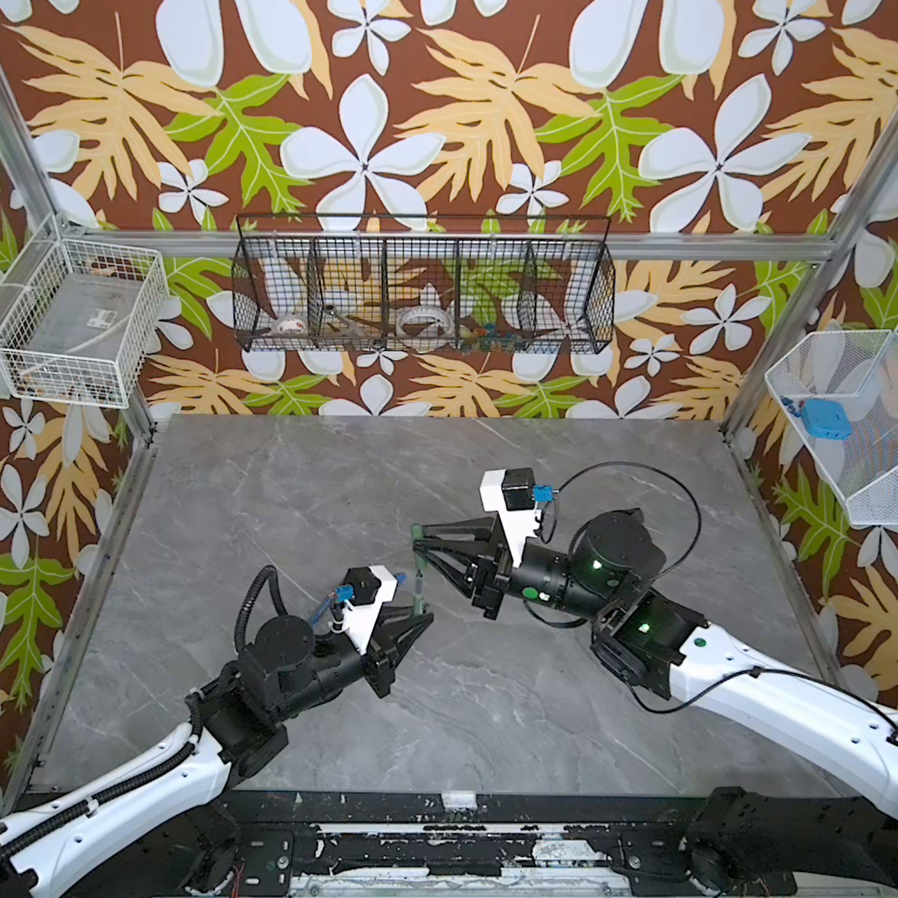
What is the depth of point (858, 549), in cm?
91.2
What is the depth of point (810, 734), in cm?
46.8
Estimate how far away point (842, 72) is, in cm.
78.5
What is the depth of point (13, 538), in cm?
85.9
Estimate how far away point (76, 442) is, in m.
1.03
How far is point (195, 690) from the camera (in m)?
0.64
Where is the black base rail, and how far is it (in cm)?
(299, 844), 77.0 cm
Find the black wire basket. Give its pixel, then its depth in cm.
(316, 284), 99.1 cm
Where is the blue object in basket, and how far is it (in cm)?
(823, 416), 87.3 cm
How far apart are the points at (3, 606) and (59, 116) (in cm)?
66.6
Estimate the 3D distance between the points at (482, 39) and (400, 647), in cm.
74.1
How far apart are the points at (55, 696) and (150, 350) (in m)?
0.61
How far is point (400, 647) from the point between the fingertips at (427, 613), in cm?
5.1
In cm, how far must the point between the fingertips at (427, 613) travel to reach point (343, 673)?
13.1
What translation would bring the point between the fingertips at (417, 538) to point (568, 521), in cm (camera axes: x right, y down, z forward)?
13.9, -2.2, -7.4
